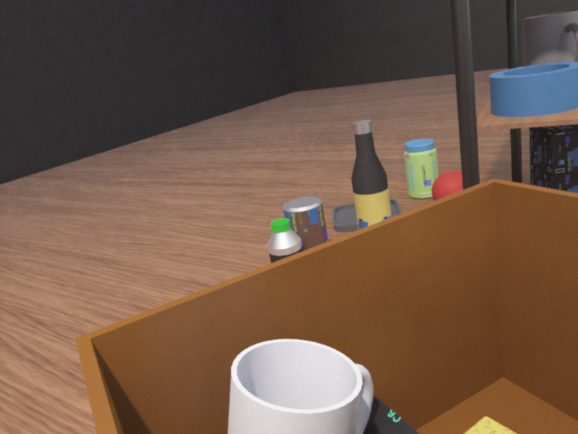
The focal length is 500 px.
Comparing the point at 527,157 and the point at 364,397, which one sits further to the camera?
the point at 527,157

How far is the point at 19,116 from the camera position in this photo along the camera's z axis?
234.5 cm

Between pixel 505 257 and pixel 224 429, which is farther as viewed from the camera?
pixel 505 257

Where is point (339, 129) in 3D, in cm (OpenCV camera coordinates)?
(21.4, -36.8, 209.3)

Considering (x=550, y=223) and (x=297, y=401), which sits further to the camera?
(x=550, y=223)

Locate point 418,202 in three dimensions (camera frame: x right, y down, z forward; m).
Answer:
(0.282, -0.031, 1.086)

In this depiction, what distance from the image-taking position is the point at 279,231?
77.7 cm

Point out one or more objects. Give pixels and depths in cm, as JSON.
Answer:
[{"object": "bottle", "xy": [368, 179], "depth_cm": 82.1}, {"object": "jar", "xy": [420, 167], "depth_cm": 107.2}]

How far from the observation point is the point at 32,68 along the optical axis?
93.55 inches

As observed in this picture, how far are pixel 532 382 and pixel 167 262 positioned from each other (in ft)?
2.353

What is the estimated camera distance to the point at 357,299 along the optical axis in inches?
16.25

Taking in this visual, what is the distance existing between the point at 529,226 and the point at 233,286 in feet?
0.882

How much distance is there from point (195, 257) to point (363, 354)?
25.17 inches

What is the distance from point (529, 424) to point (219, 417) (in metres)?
0.294

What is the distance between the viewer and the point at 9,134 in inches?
91.12

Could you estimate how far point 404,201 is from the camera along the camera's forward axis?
1.110m

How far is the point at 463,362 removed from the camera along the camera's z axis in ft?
1.622

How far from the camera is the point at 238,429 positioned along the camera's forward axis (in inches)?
11.24
